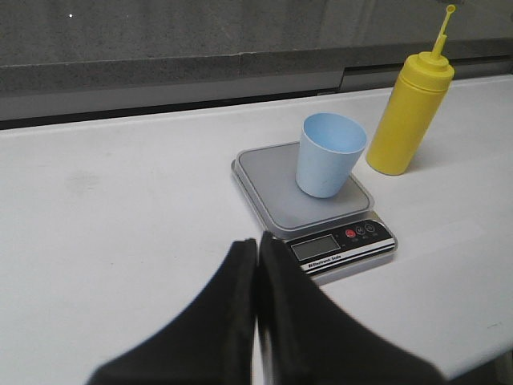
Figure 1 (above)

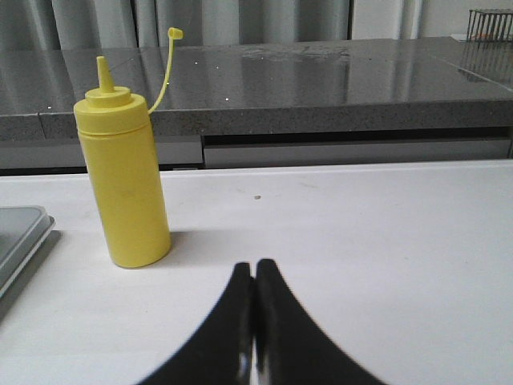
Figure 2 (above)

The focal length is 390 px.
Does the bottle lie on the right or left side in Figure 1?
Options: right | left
right
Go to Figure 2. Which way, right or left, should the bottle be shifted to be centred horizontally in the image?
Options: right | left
right
